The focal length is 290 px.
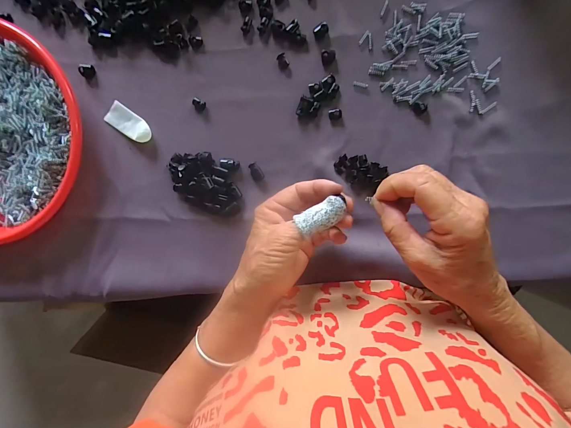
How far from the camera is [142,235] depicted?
1.102 feet

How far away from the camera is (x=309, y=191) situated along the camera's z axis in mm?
263

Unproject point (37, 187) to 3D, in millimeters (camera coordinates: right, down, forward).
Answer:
(-275, -29, 319)

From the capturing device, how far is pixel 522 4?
0.936ft

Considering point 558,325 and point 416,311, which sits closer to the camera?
point 416,311

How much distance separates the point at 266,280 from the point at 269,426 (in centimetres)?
10.6

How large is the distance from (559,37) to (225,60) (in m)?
0.337

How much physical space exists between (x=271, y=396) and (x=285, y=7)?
0.353 metres

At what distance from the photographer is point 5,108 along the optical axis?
314 mm

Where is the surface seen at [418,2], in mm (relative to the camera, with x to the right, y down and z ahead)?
(135, -214, 290)

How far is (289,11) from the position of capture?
0.989 feet

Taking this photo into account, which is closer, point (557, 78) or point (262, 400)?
point (262, 400)

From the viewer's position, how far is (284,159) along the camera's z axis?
318mm

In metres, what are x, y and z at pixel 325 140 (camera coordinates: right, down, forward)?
(0.044, -0.080, 0.312)

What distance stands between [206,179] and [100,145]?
5.23 inches

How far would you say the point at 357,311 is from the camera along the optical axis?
0.277 meters

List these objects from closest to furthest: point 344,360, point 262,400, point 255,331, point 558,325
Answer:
1. point 262,400
2. point 344,360
3. point 255,331
4. point 558,325

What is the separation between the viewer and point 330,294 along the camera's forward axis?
0.314 metres

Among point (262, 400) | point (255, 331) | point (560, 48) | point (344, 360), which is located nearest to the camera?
point (262, 400)

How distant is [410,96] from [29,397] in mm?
1936

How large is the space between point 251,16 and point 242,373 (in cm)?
33.6

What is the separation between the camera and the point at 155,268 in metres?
0.336

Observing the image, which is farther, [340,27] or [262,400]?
[340,27]
